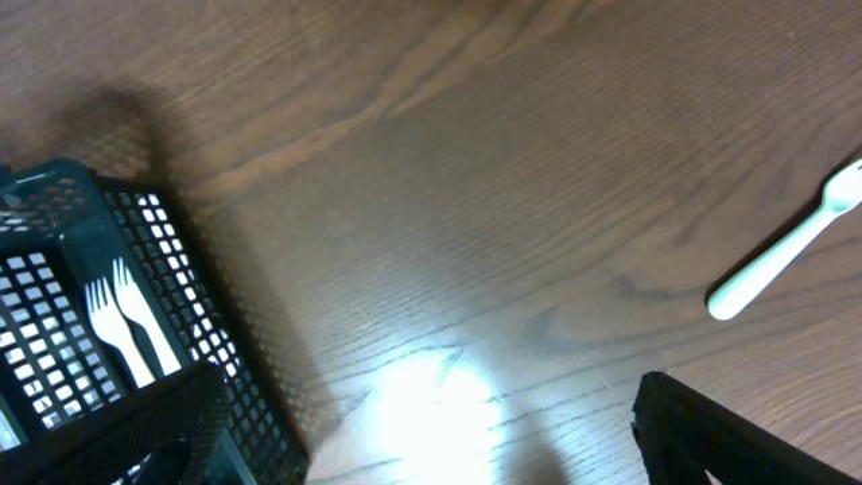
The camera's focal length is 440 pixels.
Q1. Tell me the along-axis distance from the gripper's tips to the white spoon. Answer in centimeters.
A1. 20.3 centimeters

Q2. Tell me the sideways distance I'd have to cover to line up with the fork @ (105, 318). Answer in centimeters.
A2. left 25.3 centimeters

Q3. Advance the TCP 30 centimeters along its approach direction: would it remain short of the fork @ (105, 318)?
A3. nope

Q4. Need to know: does aligning with the white spoon require a leftward move of the jaws?
A4. nope

